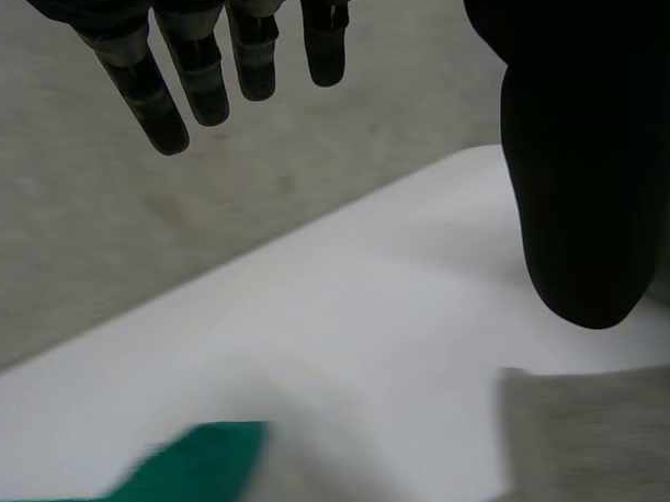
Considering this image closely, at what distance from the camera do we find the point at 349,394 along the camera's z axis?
26.0 cm

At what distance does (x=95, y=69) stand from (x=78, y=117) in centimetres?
5.6

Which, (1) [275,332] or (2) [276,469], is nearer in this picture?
(2) [276,469]

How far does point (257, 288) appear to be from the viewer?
1.525 feet

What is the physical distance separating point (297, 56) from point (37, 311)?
18.40 inches

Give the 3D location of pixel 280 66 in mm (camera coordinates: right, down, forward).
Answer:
(-78, -264, 612)

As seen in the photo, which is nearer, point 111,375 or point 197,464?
point 197,464

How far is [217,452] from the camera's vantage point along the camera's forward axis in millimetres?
225

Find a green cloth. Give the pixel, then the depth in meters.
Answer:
(195, 467), 0.216 meters

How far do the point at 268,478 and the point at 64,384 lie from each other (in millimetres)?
266

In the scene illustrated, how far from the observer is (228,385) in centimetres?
30.5

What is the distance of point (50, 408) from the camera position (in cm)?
34.6

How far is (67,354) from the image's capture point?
440mm

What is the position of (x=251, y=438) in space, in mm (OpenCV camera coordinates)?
(-45, 103, 235)

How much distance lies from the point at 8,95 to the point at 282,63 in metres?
0.333

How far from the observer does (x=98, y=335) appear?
46.6 centimetres

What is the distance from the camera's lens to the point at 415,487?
7.35 inches

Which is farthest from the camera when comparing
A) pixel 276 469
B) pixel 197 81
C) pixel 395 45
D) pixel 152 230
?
pixel 395 45
